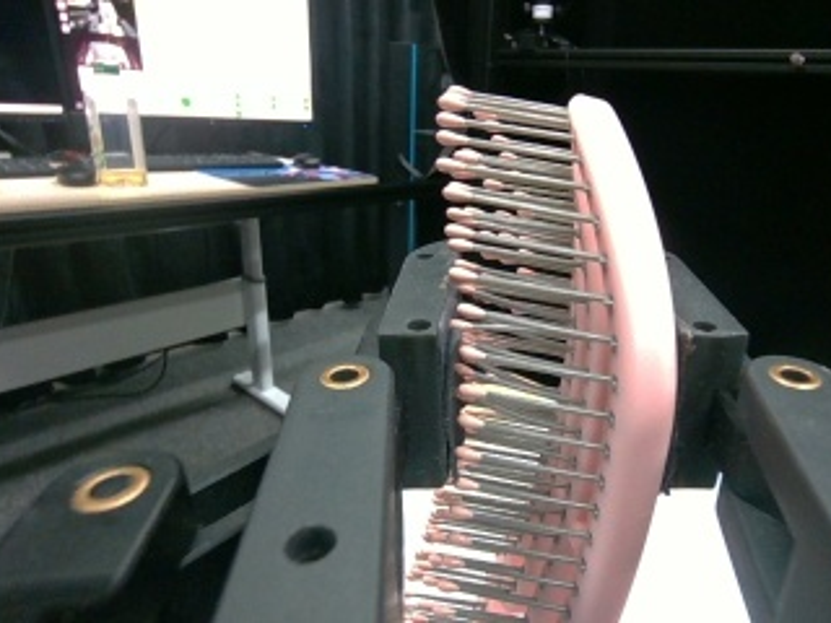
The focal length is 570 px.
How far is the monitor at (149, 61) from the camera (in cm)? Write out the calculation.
Real size ≈ 58.1 cm
Edge pixels: (63, 61), (310, 61)
Size in the image = 310 − 63 = 247 px
Depth = focal length × real size ÷ size in the image = 570 × 58.1 ÷ 247 = 134.1 cm
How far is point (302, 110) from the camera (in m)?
1.62
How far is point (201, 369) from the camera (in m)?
1.92
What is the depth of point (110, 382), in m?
1.76
